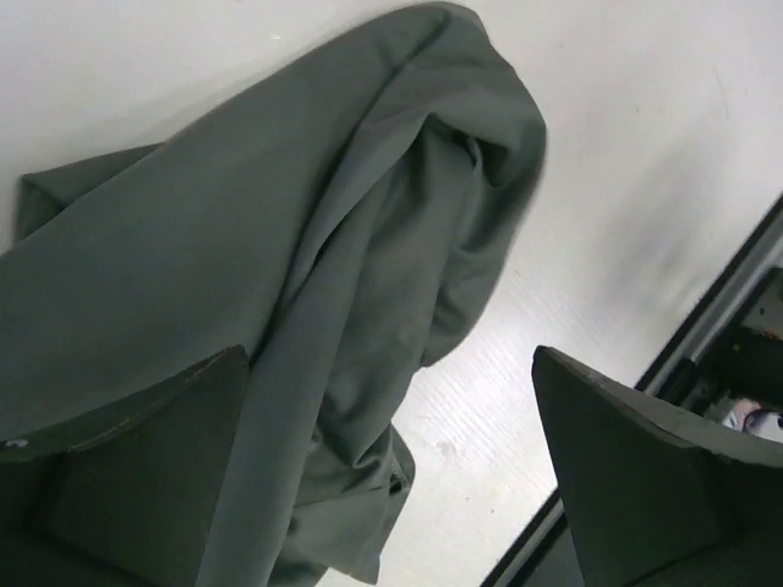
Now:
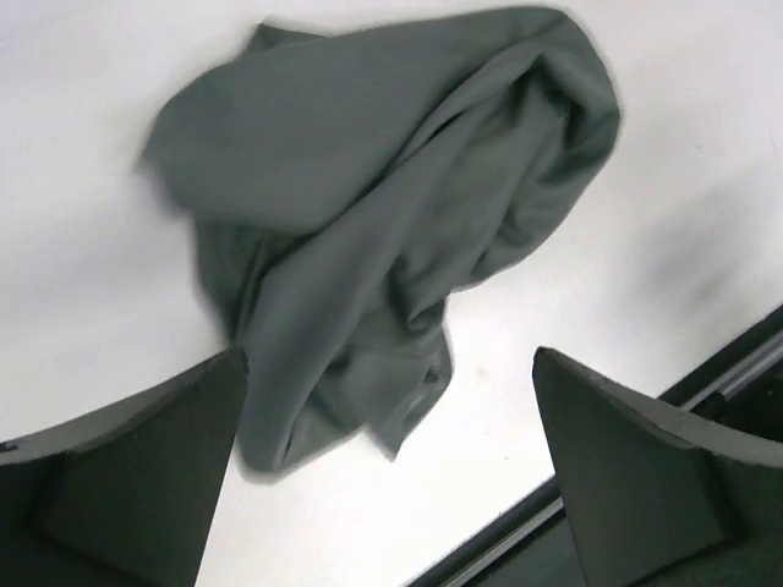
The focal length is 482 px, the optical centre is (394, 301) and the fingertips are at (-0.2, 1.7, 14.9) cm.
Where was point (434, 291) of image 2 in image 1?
[377, 422]
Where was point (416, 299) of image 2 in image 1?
[357, 437]
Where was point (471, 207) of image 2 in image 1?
[395, 318]
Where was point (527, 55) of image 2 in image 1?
[413, 120]
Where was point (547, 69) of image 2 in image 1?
[444, 121]
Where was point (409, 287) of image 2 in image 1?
[346, 427]
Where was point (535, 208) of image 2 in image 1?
[468, 279]
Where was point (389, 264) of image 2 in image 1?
[317, 411]
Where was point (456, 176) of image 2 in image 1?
[366, 285]
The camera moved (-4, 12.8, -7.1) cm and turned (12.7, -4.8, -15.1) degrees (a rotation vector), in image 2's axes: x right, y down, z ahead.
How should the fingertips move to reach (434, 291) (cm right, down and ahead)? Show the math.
Match in image 1: (377, 422)
Lens distortion: small
Without the rotation = (377, 422) rotated by (-12.7, 4.8, 15.1) degrees = (369, 539)
Parallax in y = 539 - 291 = 248 px
Pixels from centre = 539 - 301 = 238 px
Depth = (focal length · move down - pixels from centre · move ahead) / parallax = (482 · 12.8 - 238 · (-7.1)) / 248 = (6169.6 - (-1689.8)) / 248 = 7859.4 / 248 = 31.7 cm
Right of the camera = (x - centre x) · depth / focal length = (434 - 394) · 31.7 / 482 = 2.6 cm
Down from the camera = (y - centre y) · depth / focal length = (291 - 301) · 31.7 / 482 = -0.7 cm
From the fingertips = (right, down, depth) - fingertips = (2.6, -0.7, 31.7) - (-0.2, 1.7, 14.9) = (2.8, -2.4, 16.8) cm
Is that point where the fingertips would close? no
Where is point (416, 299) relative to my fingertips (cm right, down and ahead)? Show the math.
Match in image 1: (357, 437)
Lens distortion: small
Without the rotation = (357, 437) rotated by (-12.7, 4.8, 15.1) degrees = (344, 549)
Parallax in y = 549 - 299 = 250 px
Pixels from centre = 549 - 301 = 248 px
Depth = (focal length · move down - pixels from centre · move ahead) / parallax = (482 · 12.8 - 248 · (-7.1)) / 250 = (6169.6 - (-1760.8)) / 250 = 7930.4 / 250 = 31.7 cm
Right of the camera = (x - centre x) · depth / focal length = (416 - 394) · 31.7 / 482 = 1.4 cm
Down from the camera = (y - centre y) · depth / focal length = (299 - 301) · 31.7 / 482 = -0.1 cm
From the fingertips = (right, down, depth) - fingertips = (1.4, -0.1, 31.7) - (-0.2, 1.7, 14.9) = (1.6, -1.8, 16.8) cm
Is that point where the fingertips would close? no
